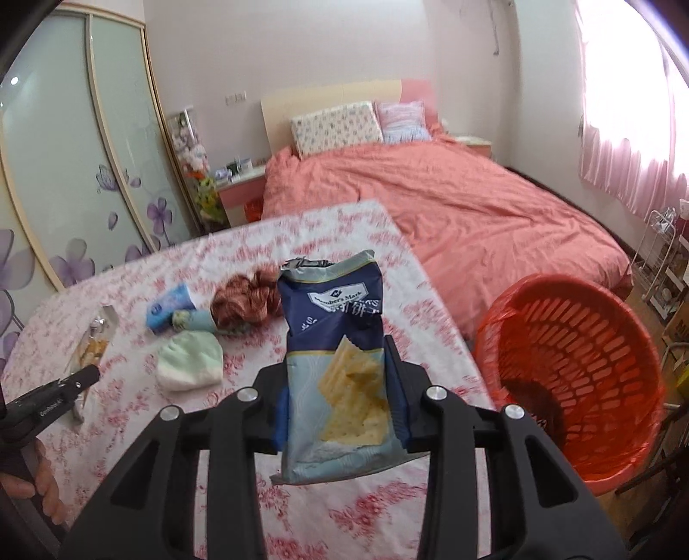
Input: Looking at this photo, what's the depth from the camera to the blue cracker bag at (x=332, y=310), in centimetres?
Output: I'd say 11.8 cm.
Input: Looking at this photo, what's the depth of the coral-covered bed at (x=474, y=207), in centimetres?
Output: I'd say 95.1 cm.
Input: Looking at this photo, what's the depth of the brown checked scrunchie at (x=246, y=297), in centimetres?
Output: I'd say 25.9 cm.
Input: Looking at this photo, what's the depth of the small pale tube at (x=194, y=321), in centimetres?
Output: I'd say 26.4 cm.
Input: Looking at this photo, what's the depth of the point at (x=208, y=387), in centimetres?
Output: I'd say 21.6 cm.
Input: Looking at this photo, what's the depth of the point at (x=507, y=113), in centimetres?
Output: I'd say 209.0 cm.
